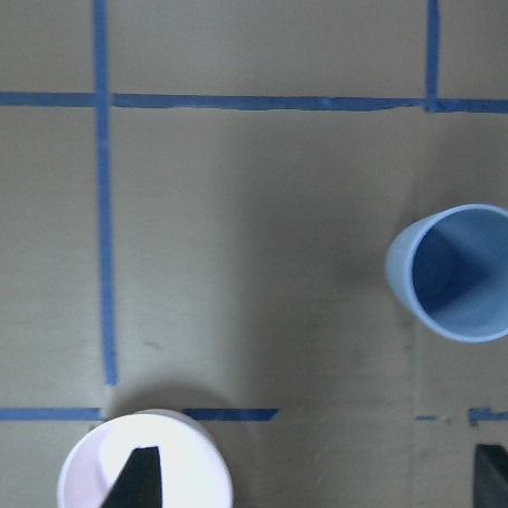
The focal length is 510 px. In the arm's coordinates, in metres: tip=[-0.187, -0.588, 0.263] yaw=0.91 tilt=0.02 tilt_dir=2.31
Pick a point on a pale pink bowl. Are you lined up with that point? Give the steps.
Pale pink bowl: pixel (196, 477)
Where the gripper would land: (294, 310)
Error right in the picture ≈ -0.079 m
Error up in the picture ≈ -0.128 m
Picture right, in the arm's axes = (cos(yaw), sin(yaw)) = (cos(0.91), sin(0.91)) = (0.614, 0.790)
Picture up, in the arm's axes = (-sin(yaw), cos(yaw)) = (-0.790, 0.614)
Move = error right × picture right + error up × picture up = -0.079 × (0.614, 0.790) + (-0.128) × (-0.790, 0.614) = (0.053, -0.141) m
New position = tip + move = (-0.187, -0.588) + (0.053, -0.141) = (-0.134, -0.729) m
Distance to move = √(0.053² + (-0.141)²) = 0.151 m
Lined up (within 0.02 m)? 0.151 ≥ 0.02, so no
